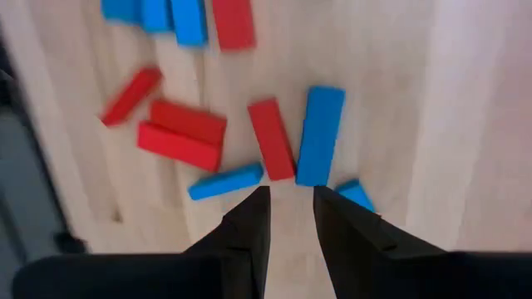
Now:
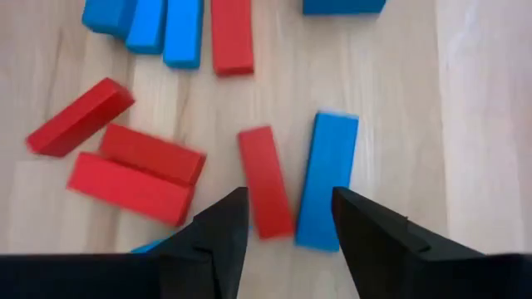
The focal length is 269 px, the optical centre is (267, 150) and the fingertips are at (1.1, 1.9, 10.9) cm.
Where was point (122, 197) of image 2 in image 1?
[175, 154]
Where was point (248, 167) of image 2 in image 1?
[258, 133]
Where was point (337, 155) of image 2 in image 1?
[325, 122]
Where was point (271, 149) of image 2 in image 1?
[276, 118]
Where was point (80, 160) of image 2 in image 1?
[140, 130]
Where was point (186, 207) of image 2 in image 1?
[219, 157]
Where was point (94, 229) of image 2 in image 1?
[162, 171]
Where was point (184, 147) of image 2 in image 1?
[209, 115]
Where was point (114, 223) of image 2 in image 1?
[173, 167]
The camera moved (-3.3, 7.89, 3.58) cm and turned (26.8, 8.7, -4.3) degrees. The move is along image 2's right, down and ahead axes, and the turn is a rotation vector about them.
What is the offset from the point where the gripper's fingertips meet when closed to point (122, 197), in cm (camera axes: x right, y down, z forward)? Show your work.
Same point in image 1: (175, 154)
Lens distortion: small
With the camera's turn undone = (175, 154) rotated by (-26.8, -8.7, 4.3) degrees = (105, 286)
Parallax in y = 286 − 197 = 89 px
Pixels from centre = 286 − 150 = 136 px
Depth = (focal length × move down − pixels from centre × move ahead) ÷ parallax = (269 × 7.89 − 136 × 3.58) ÷ 89 = (2122.41 − 486.88) ÷ 89 = 1635.53 ÷ 89 = 18.4 cm
Right of the camera = (x − centre x) × depth ÷ focal length = (122 − 267) × 18.4 ÷ 269 = -9.9 cm
Down from the camera = (y − centre y) × depth ÷ focal length = (197 − 150) × 18.4 ÷ 269 = 3.2 cm
From the fingertips = (right, down, depth) − fingertips = (-9.9, 3.2, 18.4) − (1.1, 1.9, 10.9) = (-11.0, 1.3, 7.5) cm
Would closing now pinch that exact spot? no
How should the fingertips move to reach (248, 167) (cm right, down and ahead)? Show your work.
Same point in image 1: (258, 133)
Lens distortion: small
With the camera's turn undone = (258, 133) rotated by (-26.8, -8.7, 4.3) degrees = (210, 264)
Parallax in y = 264 − 167 = 97 px
Pixels from centre = 264 − 150 = 114 px
Depth = (focal length × move down − pixels from centre × move ahead) ÷ parallax = (269 × 7.89 − 114 × 3.58) ÷ 97 = (2122.41 − 408.12) ÷ 97 = 1714.29 ÷ 97 = 17.7 cm
Right of the camera = (x − centre x) × depth ÷ focal length = (248 − 267) × 17.7 ÷ 269 = -1.3 cm
Down from the camera = (y − centre y) × depth ÷ focal length = (167 − 150) × 17.7 ÷ 269 = 1.1 cm
From the fingertips = (right, down, depth) − fingertips = (-1.3, 1.1, 17.7) − (1.1, 1.9, 10.9) = (-2.4, -0.8, 6.8) cm
Would closing now pinch that exact spot? no
